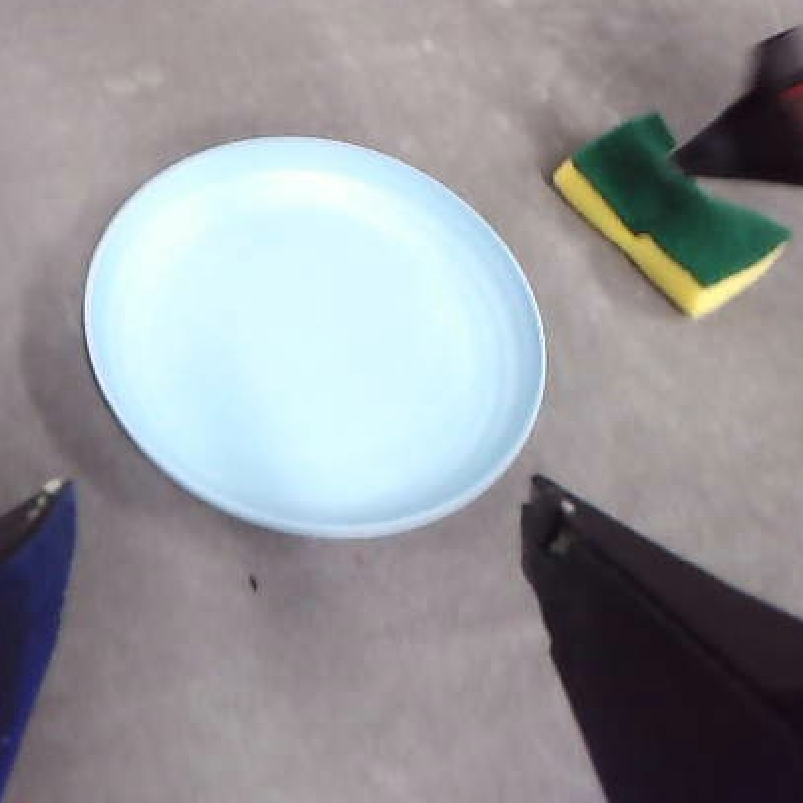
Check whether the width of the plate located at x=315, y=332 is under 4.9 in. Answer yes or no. No
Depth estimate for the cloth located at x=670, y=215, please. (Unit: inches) 17.8 in
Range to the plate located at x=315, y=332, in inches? 16.1 in
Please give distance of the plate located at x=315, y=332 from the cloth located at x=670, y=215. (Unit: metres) 0.193 m
